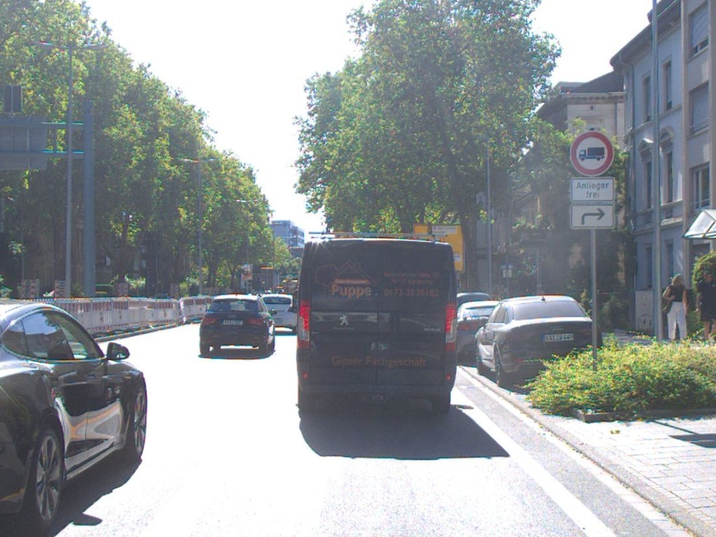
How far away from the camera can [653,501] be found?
7849 mm

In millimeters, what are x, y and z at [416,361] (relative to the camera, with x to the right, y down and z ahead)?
(707, 1081, 12830)

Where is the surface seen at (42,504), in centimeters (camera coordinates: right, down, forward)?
(-192, 137, 646)

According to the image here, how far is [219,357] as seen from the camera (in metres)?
25.7

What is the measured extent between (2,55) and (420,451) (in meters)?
47.1

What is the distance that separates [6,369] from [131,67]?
70.8m

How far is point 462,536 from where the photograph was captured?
262 inches

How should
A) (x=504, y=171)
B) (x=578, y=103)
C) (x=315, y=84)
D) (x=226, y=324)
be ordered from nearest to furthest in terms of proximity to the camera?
(x=226, y=324)
(x=504, y=171)
(x=578, y=103)
(x=315, y=84)

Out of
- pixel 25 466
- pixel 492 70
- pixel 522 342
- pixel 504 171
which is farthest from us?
pixel 504 171

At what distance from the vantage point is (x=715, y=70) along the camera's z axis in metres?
37.5

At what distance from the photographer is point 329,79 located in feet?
233

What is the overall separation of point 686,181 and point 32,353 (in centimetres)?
3681

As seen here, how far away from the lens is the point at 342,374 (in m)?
12.8

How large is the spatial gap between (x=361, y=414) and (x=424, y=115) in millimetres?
37078

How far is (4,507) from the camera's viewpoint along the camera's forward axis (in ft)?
19.1

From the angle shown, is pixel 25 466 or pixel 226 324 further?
pixel 226 324

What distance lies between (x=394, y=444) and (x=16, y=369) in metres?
5.18

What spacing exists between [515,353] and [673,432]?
6190 millimetres

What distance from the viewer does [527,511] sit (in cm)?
753

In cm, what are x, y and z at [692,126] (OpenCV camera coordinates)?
(1280, -519, 4036)

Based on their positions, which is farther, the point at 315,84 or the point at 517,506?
the point at 315,84

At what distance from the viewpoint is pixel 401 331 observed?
12.8m

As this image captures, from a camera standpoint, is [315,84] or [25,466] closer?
[25,466]
